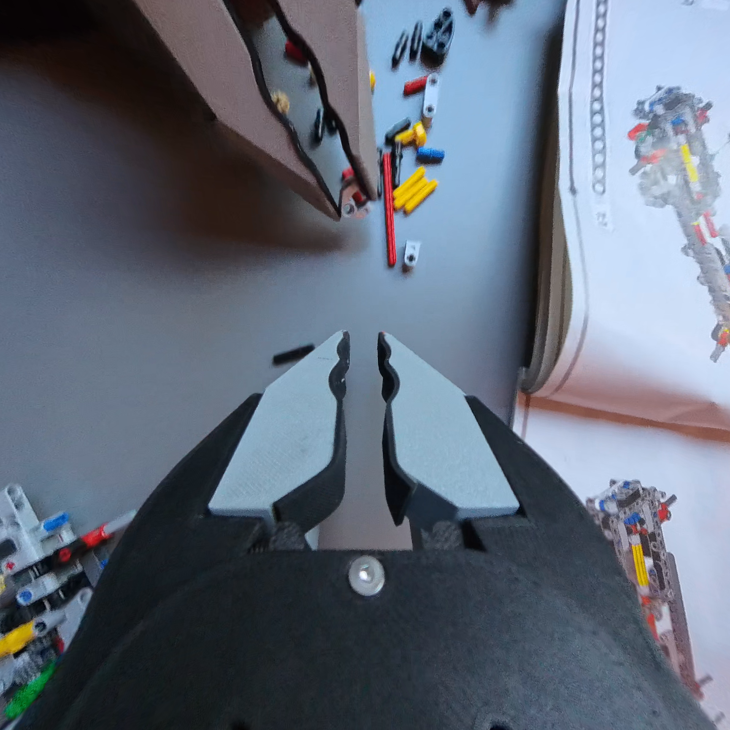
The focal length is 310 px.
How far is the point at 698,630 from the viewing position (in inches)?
6.45

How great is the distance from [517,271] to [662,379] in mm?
86

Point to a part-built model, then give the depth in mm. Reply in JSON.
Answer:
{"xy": [35, 573], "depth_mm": 147}

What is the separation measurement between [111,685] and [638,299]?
0.674 ft

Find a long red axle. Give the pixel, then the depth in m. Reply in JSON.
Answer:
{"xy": [389, 210], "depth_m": 0.171}

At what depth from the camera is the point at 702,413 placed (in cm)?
15.0

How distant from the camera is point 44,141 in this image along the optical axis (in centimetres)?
17.7

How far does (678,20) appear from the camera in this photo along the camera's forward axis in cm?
17.3

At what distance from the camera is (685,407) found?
14.8cm

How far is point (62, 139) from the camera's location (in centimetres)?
17.7

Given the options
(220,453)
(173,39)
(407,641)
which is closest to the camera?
(407,641)

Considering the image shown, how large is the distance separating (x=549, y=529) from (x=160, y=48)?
18.6 cm

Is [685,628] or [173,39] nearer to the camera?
[173,39]

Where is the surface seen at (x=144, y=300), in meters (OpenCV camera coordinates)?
(-0.126, -0.037, 0.175)

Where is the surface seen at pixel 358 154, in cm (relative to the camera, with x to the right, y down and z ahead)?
(-0.3, -9.2, 13.5)

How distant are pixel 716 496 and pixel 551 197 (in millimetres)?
186

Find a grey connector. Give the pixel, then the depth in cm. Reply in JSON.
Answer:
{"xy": [411, 253], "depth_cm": 16.9}

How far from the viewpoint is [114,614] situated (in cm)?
4.8

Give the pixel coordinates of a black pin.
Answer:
(293, 354)

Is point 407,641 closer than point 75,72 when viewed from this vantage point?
Yes

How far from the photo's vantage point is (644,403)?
0.15 metres

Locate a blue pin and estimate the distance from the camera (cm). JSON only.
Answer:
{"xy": [430, 153], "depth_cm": 17.1}
